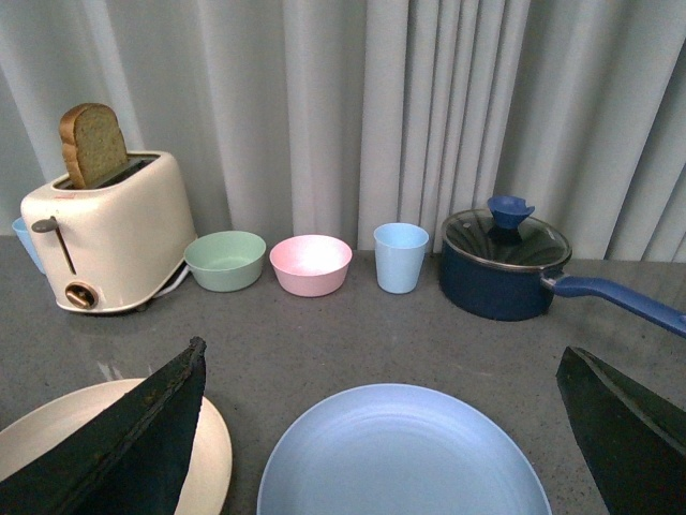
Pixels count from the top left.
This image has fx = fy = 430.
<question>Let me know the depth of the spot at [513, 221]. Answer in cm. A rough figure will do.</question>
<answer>About 56cm.</answer>
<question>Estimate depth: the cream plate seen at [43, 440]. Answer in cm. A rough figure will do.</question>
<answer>Roughly 38cm from the viewpoint.</answer>
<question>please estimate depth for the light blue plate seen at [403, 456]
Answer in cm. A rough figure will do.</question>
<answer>The light blue plate seen at [403, 456] sits about 38cm away.</answer>
